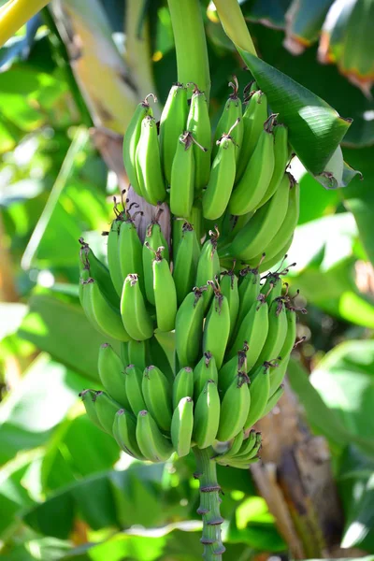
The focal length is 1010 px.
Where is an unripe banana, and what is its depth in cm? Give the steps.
Position in the image: (200, 136)
Edges: (196, 86), (200, 191)
Size in pixels = sqrt((200 - 196)^2 + (191 - 86)^2) = 105 px
Actual size ≈ 15.2 cm
Depth = focal length * actual size / size in pixels = 1010 * 15.2 / 105 = 146.2 cm
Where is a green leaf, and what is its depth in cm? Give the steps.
Position in the image: (300, 115)
Edges: (240, 49), (332, 154)
Size in pixels = sqrt((332 - 240)^2 + (154 - 49)^2) = 140 px
Actual size ≈ 19.5 cm
Depth = focal length * actual size / size in pixels = 1010 * 19.5 / 140 = 140.7 cm
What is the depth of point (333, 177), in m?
1.384
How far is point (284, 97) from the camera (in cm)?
141.9
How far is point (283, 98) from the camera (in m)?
1.420
